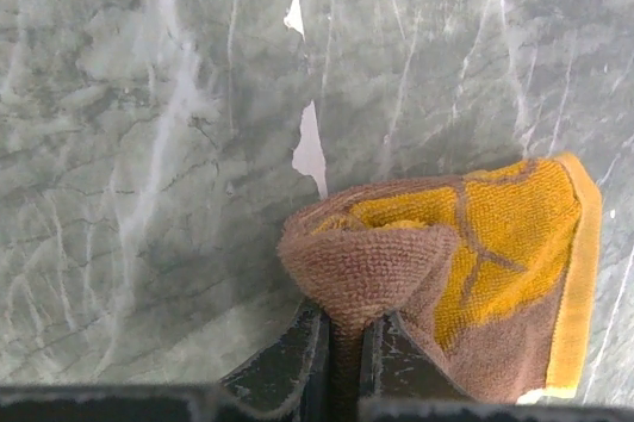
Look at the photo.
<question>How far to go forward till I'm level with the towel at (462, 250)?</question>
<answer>about 0.023 m</answer>
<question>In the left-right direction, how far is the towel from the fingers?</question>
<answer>right: 0.034 m</answer>
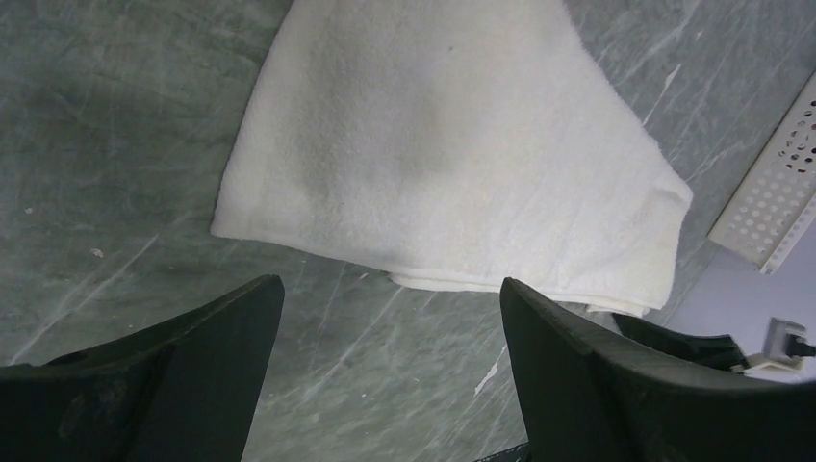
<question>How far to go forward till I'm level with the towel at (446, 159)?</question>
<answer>about 0.083 m</answer>
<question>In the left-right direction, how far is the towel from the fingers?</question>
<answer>right: 0.025 m</answer>
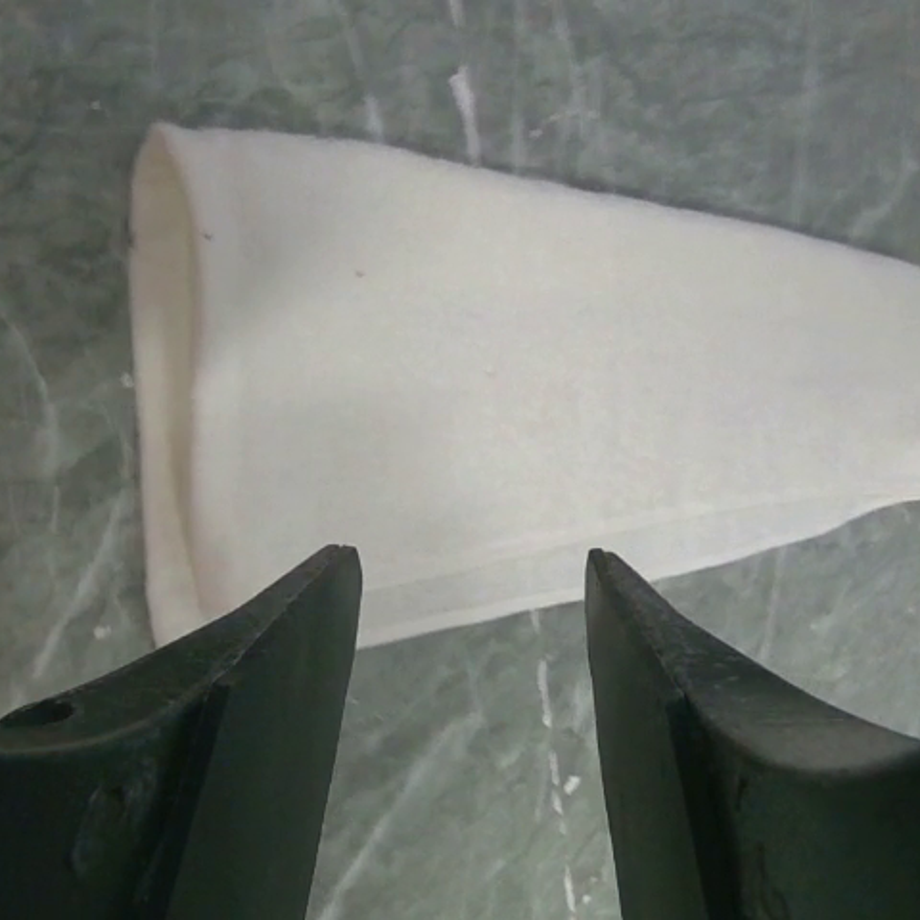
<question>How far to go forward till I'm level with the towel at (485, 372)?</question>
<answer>about 0.140 m</answer>
